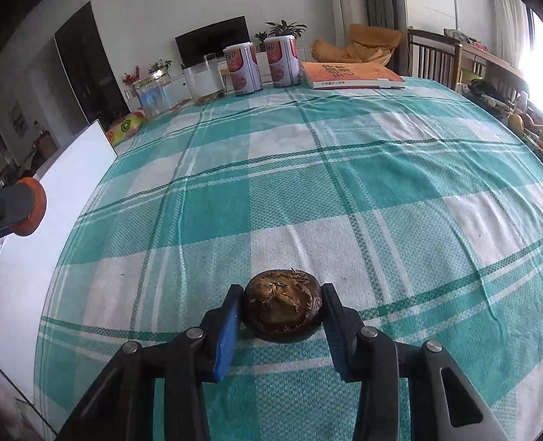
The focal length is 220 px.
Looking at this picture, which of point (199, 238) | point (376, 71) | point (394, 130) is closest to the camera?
point (199, 238)

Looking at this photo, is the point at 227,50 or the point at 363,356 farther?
the point at 227,50

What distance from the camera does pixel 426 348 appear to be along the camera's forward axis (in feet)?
0.19

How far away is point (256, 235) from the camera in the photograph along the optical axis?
6.71 inches

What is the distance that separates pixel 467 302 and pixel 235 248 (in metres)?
0.17

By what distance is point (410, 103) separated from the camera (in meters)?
0.30

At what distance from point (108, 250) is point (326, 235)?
0.22m

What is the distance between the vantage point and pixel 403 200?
0.542ft

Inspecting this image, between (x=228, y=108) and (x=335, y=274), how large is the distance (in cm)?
37.8

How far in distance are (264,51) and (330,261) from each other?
281.2 cm

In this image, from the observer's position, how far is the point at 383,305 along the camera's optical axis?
11.6cm

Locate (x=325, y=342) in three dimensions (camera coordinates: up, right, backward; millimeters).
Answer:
(-68, 30, -110)

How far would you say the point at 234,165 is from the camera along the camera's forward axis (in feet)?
0.79

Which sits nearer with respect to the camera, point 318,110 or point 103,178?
point 318,110

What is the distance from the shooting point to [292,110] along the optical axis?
322mm

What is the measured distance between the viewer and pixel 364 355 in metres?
0.07

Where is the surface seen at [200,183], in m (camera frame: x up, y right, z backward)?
(0.041, -0.077, -0.232)

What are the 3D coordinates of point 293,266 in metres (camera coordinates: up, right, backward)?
(-0.031, 0.014, -0.146)

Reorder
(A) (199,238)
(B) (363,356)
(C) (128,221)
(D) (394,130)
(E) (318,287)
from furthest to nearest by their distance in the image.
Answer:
(D) (394,130) → (C) (128,221) → (A) (199,238) → (E) (318,287) → (B) (363,356)

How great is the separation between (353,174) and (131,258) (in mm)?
225

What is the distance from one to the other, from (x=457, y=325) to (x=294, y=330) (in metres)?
0.11

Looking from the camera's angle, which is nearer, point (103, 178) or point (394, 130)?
point (394, 130)

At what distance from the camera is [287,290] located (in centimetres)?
10.0
